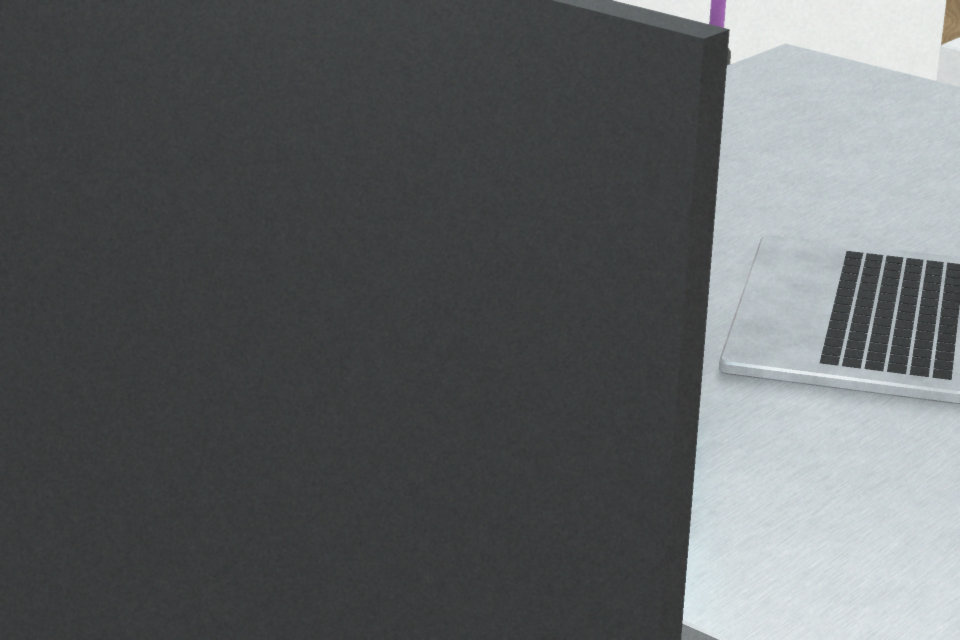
Input: What's the range from the camera to the laptop at (849, 319)? (Unit: metres) Answer in a sentence.
Output: The depth of the laptop at (849, 319) is 1.96 m.
Input: What's the range from the camera to pixel (900, 366)? (Unit: metres) Answer in a sentence.
Output: The depth of pixel (900, 366) is 1.87 m.
Input: What's the range from the camera to pixel (192, 367)? (Unit: metres) Answer in a sentence.
Output: The depth of pixel (192, 367) is 1.24 m.
Input: What's the range from the camera to pixel (890, 261)? (Unit: metres) Answer in a sentence.
Output: The depth of pixel (890, 261) is 2.08 m.
Input: What's the range from the camera to pixel (523, 552)? (Unit: metres) Answer in a sentence.
Output: The depth of pixel (523, 552) is 1.11 m.
